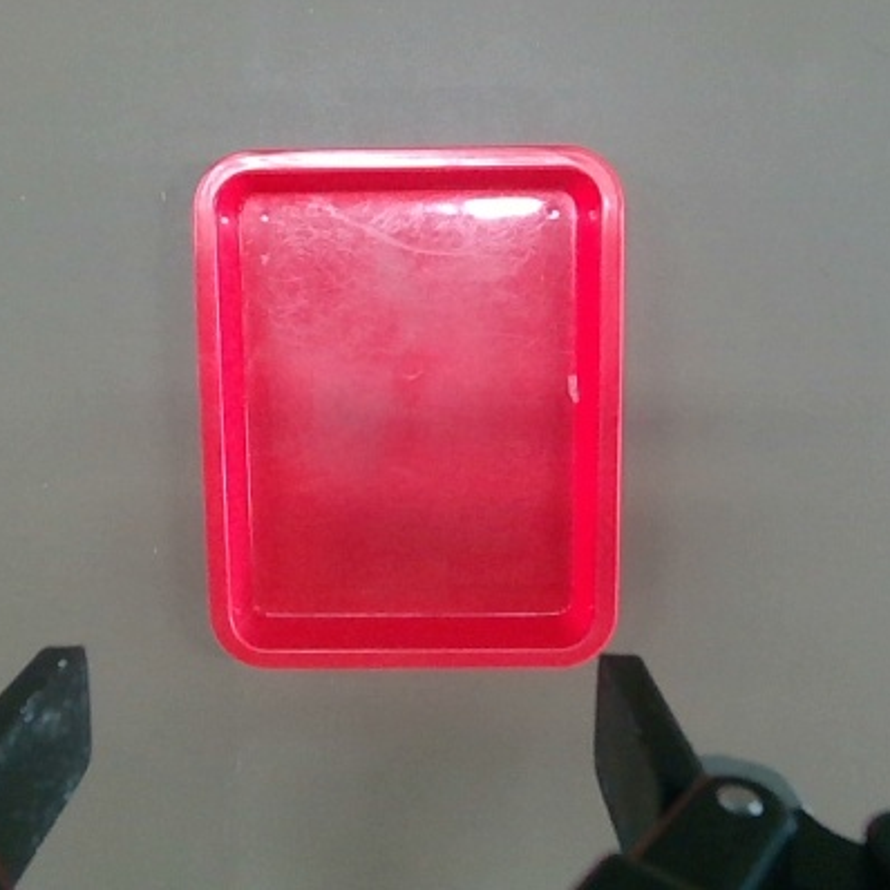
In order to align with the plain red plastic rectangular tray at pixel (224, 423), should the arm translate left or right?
left

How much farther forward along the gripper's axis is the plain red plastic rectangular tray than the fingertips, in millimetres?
392 millimetres

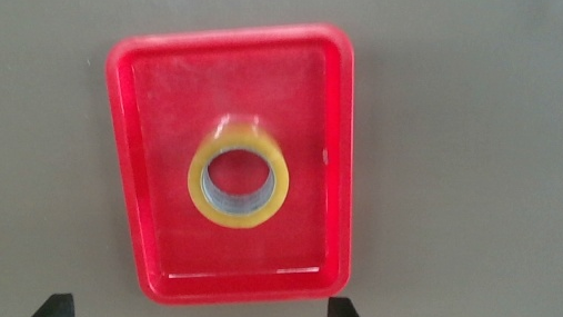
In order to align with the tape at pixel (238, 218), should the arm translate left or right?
right

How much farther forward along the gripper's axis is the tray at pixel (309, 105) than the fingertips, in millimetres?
345 millimetres

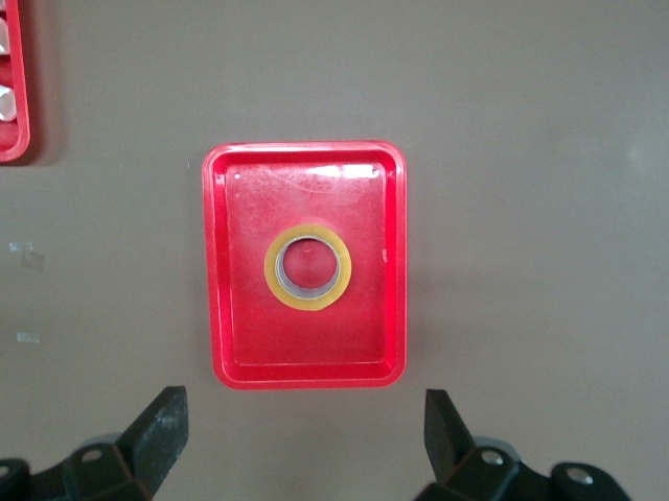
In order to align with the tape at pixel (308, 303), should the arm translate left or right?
left

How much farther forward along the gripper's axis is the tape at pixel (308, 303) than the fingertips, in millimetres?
357 millimetres

